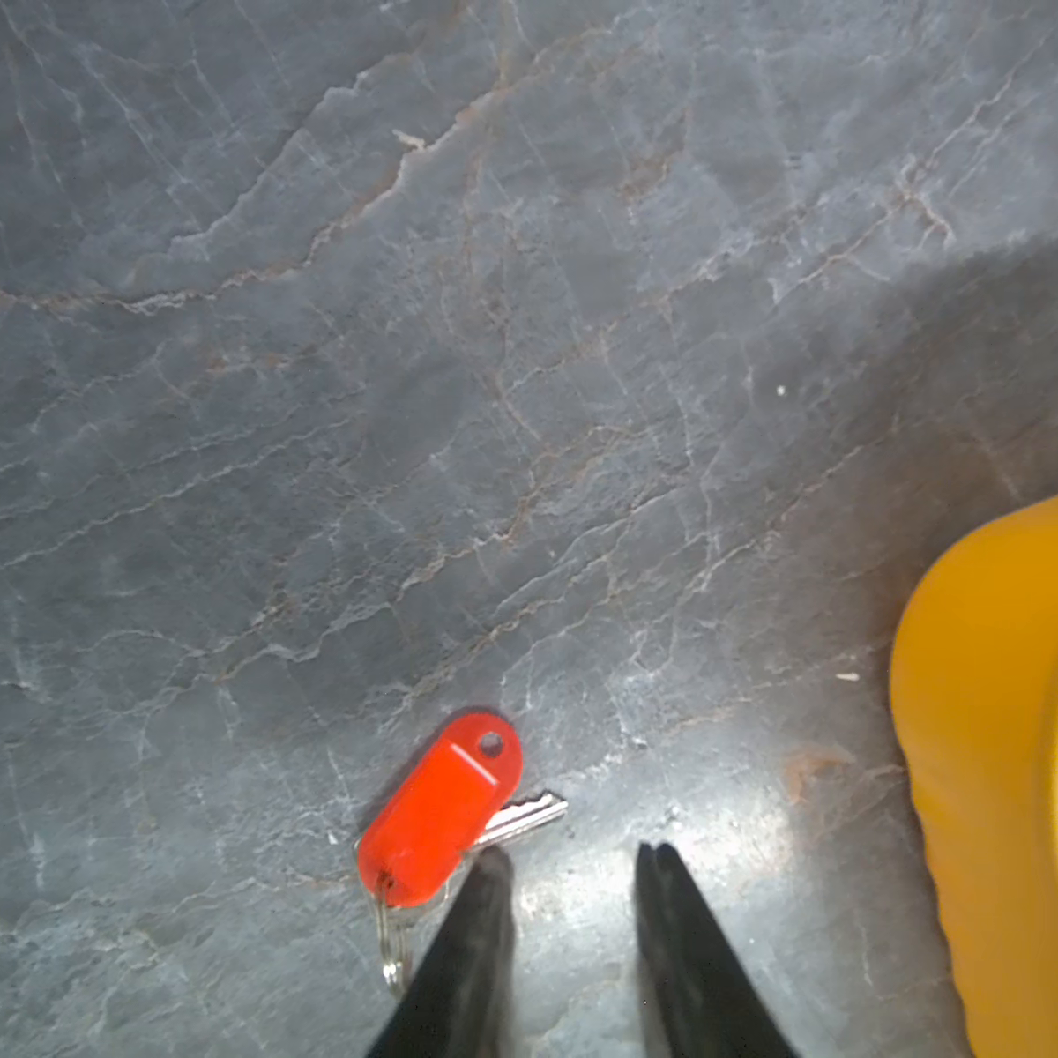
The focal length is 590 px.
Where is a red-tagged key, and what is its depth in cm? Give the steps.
Pixel: (465, 780)
Endpoints: (404, 781), (478, 837)
Size in the image = sqrt((478 - 404)^2 + (837 - 781)^2) = 93 px
Actual size: about 2.2 cm
Depth = focal length * actual size / size in the image = 590 * 2.2 / 93 = 14.0 cm
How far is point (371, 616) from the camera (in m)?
0.14
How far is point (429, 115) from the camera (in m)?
0.14
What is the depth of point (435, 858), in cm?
14.4
